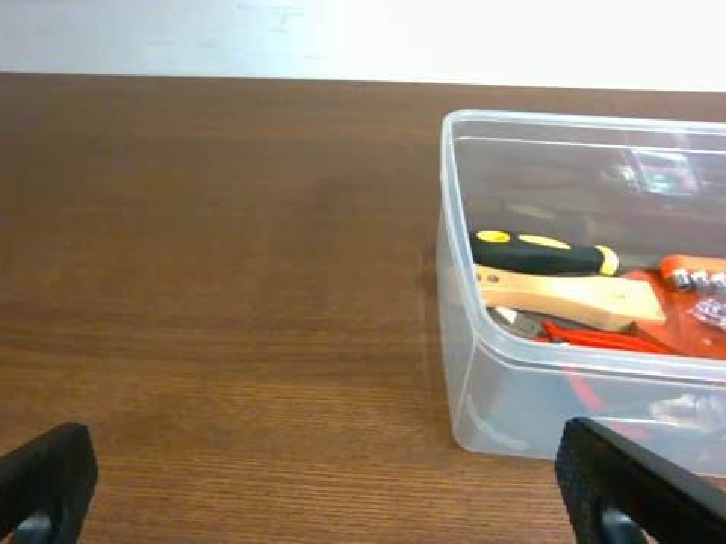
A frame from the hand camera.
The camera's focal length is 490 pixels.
**Question:** Compared with the spot at (x=605, y=49), is the spot at (x=564, y=460) farther from the camera? (Y/N)
**Answer:** N.

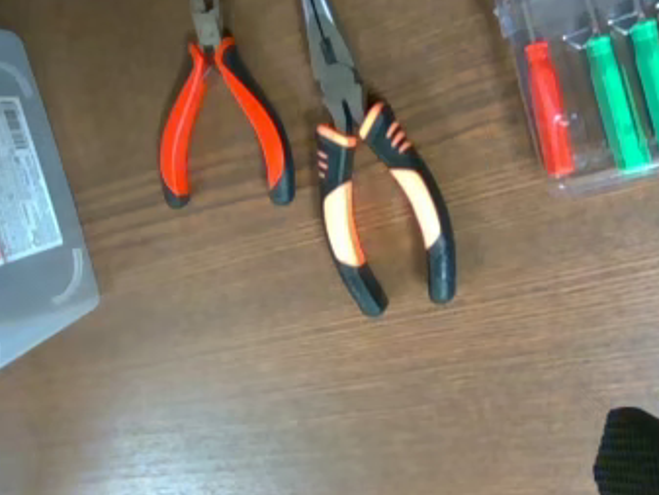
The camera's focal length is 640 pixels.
**Question:** Compared with the spot at (x=397, y=462), is the spot at (x=386, y=137) farther from the camera? (Y/N)
**Answer:** N.

